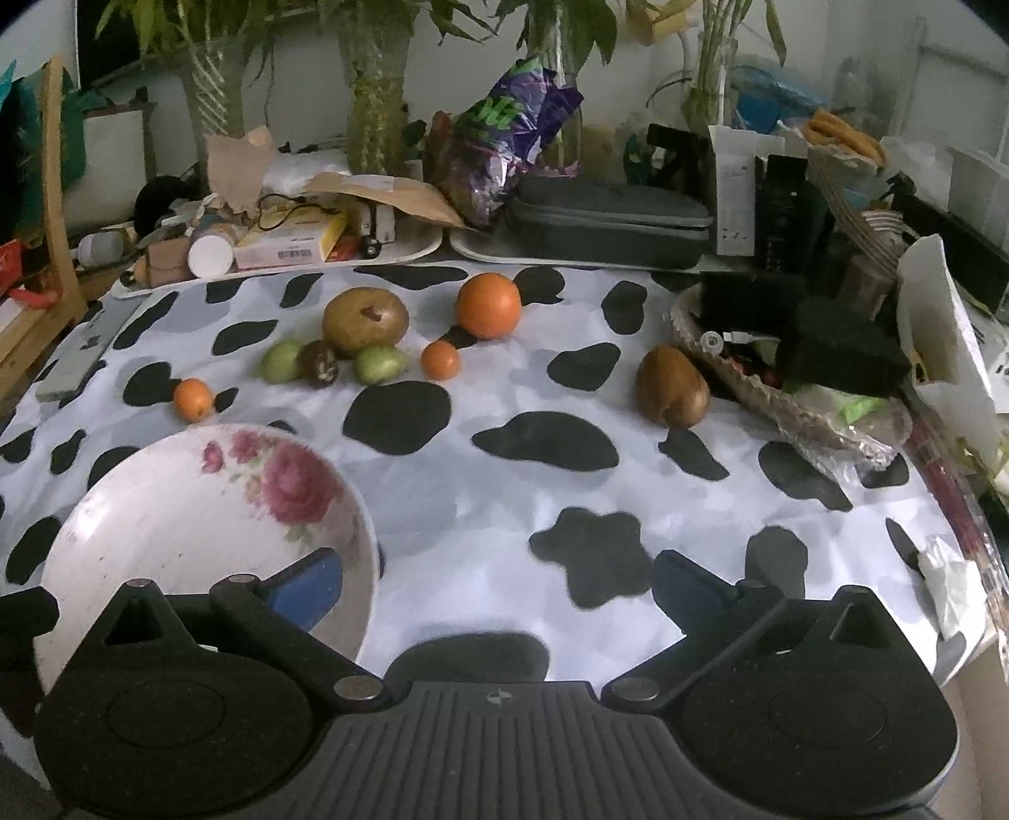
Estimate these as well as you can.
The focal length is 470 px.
1. Pick the nearer of the white plate at [208, 505] and the small orange fruit at [489, 306].
white plate
2. Exceeds 2 cm in width: the small orange fruit at [489, 306]? True or false?
true
